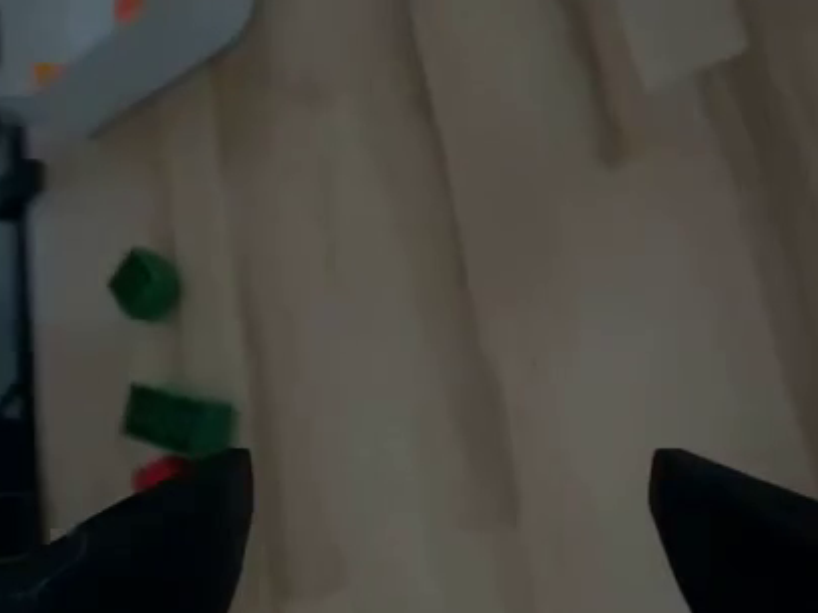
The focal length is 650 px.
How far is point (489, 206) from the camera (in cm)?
30.2
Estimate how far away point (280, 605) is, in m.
0.334
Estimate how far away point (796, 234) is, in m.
0.239
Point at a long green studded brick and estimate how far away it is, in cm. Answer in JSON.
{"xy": [183, 423], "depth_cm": 35.1}
